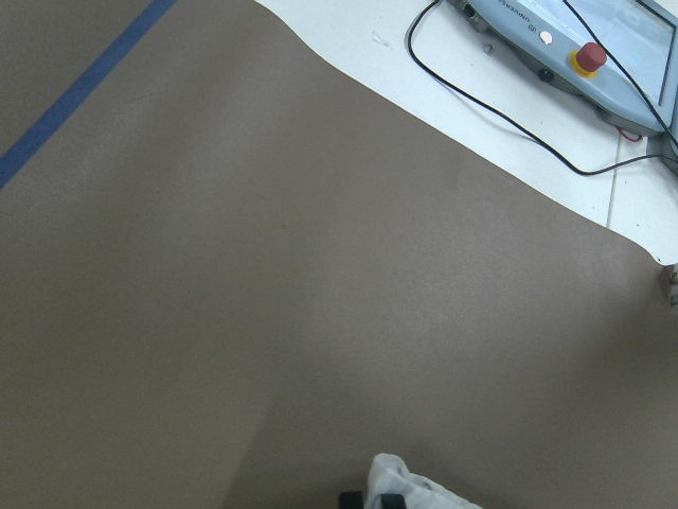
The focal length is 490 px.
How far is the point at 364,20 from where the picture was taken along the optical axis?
1.607 feet

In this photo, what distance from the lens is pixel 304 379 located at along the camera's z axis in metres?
0.231

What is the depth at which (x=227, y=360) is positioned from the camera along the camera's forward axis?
0.222 metres

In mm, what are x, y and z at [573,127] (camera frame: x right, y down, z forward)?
(255, -141, 536)

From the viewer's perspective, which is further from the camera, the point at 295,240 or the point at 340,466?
the point at 295,240

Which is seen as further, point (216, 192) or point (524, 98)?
point (524, 98)

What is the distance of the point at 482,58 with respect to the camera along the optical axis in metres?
0.528

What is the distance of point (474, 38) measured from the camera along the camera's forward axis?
1.756 ft

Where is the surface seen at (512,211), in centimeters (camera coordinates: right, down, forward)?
(11.0, -2.9, 31.5)

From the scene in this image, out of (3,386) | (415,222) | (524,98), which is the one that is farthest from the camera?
(524,98)

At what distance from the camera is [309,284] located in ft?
0.819

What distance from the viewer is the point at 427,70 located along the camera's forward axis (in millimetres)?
493

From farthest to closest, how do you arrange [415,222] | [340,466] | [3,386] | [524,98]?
1. [524,98]
2. [415,222]
3. [340,466]
4. [3,386]

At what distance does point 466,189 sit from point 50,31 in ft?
0.811

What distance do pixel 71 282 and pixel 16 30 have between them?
0.455ft

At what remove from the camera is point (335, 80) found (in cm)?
30.5

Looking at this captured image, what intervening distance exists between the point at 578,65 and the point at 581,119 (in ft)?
0.190

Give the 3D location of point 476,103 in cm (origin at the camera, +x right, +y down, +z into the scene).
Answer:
(13.8, -15.6, 49.9)

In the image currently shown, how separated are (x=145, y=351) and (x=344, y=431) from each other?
96 mm

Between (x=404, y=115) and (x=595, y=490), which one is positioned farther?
(x=404, y=115)

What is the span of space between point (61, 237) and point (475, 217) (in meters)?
0.223

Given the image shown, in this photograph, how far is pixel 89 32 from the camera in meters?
0.260

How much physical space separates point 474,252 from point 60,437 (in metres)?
0.226
